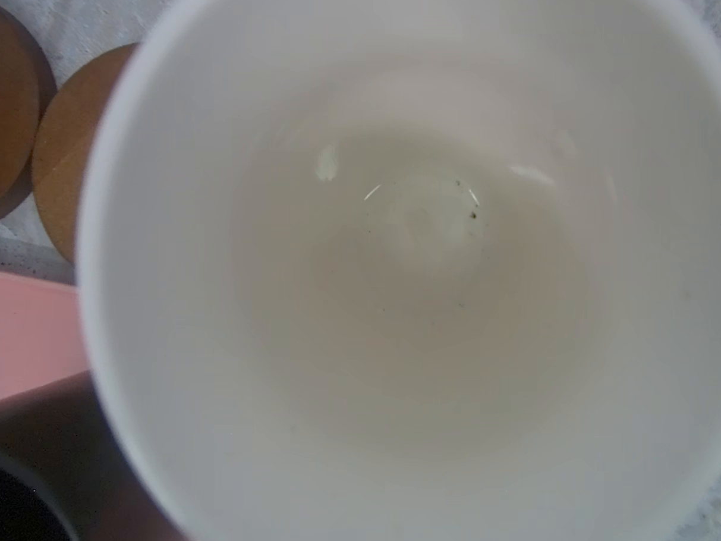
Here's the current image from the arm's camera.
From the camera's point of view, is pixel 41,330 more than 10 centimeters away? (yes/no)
Yes

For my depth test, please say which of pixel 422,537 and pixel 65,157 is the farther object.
Pixel 65,157

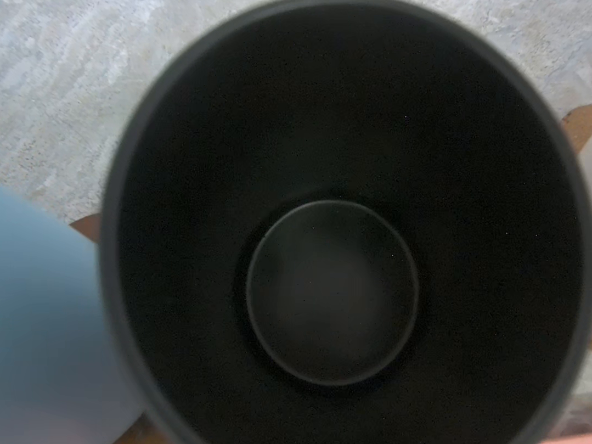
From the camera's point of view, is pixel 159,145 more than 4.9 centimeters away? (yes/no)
Yes

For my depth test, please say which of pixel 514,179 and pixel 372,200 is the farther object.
Pixel 372,200

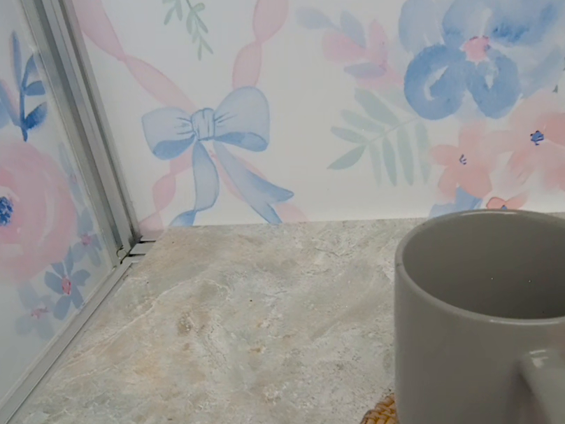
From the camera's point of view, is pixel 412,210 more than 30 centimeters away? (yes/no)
Yes

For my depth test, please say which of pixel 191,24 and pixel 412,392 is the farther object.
Pixel 191,24

